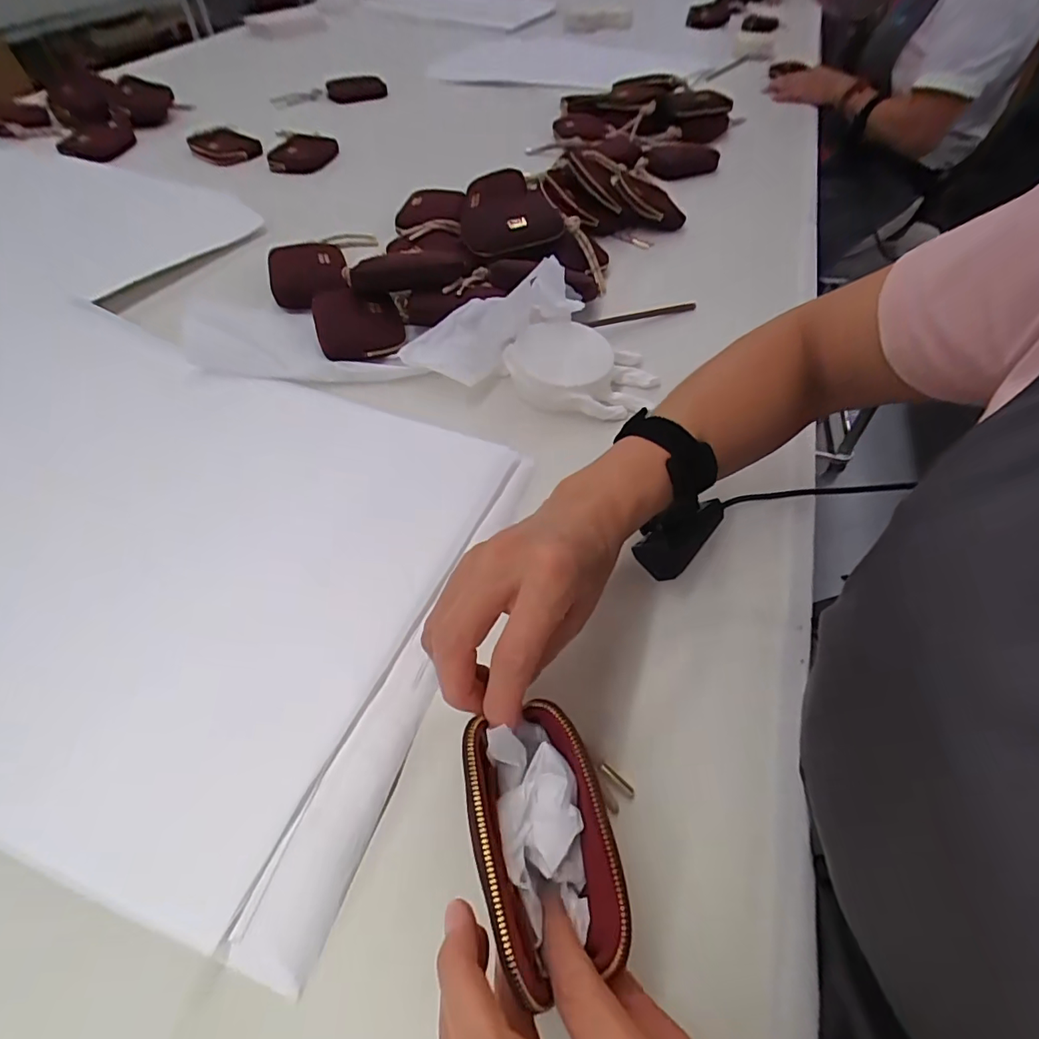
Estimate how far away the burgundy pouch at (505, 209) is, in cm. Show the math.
Edge pixels: (459, 221), (564, 221)
True size: about 13.2 cm
Size in pixels = 564 - 459 = 105 px
Focal length: about 520 px
Depth = focal length * true size / size in pixels = 520 * 13.2 / 105 = 65.4 cm
